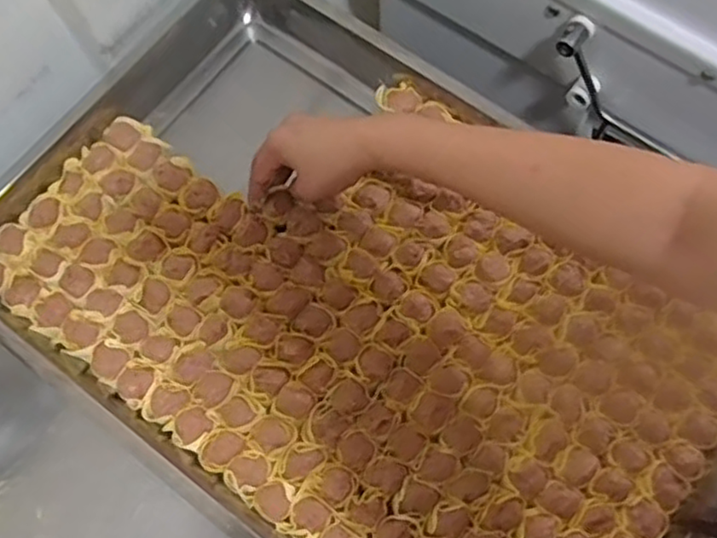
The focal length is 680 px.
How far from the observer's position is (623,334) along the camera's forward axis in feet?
1.685

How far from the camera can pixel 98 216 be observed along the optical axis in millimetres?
570

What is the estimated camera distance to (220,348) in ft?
1.731

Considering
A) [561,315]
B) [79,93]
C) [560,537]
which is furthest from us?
[79,93]

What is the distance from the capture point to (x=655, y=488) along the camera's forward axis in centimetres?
47.3

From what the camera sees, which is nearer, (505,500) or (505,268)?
(505,500)

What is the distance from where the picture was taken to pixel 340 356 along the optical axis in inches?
20.50

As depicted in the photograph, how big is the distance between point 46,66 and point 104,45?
5.3cm

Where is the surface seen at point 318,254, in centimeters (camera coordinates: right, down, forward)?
(-3.2, -1.1, 55.2)

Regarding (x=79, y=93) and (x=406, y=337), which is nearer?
(x=406, y=337)

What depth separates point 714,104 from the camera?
571 millimetres

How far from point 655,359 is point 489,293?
0.133 metres

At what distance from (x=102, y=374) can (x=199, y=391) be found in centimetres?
7.8

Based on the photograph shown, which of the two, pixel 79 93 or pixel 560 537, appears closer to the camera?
pixel 560 537

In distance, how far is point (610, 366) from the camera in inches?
19.96

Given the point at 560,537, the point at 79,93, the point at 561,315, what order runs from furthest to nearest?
the point at 79,93, the point at 561,315, the point at 560,537

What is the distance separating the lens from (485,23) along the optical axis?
67.8 centimetres

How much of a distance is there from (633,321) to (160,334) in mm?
366

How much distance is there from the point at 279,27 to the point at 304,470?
40.8cm

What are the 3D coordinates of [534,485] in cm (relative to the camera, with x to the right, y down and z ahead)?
(12.8, 15.7, 48.1)

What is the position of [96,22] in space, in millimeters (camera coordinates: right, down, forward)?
(-214, -202, 573)

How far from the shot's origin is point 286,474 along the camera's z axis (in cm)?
49.1

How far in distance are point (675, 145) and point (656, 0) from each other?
155 millimetres
